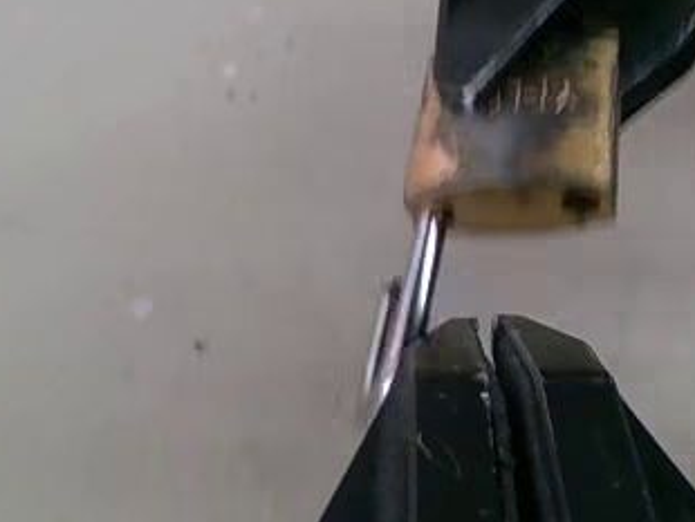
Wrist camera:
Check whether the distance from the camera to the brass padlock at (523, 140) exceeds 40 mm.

Yes

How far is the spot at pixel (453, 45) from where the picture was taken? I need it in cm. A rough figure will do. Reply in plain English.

Along the camera's viewing axis, the spot at pixel (453, 45) is 10 cm out.

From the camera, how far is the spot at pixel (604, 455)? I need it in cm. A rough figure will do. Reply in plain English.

From where the picture was taken, the spot at pixel (604, 455) is about 7 cm away.

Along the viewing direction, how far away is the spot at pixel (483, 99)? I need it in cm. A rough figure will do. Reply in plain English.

From where the picture was taken, the spot at pixel (483, 99) is about 10 cm away.

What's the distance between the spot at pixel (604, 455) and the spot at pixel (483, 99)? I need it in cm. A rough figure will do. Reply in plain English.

The spot at pixel (483, 99) lies at a distance from the spot at pixel (604, 455) of about 5 cm.

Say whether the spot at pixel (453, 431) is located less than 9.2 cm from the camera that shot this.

Yes

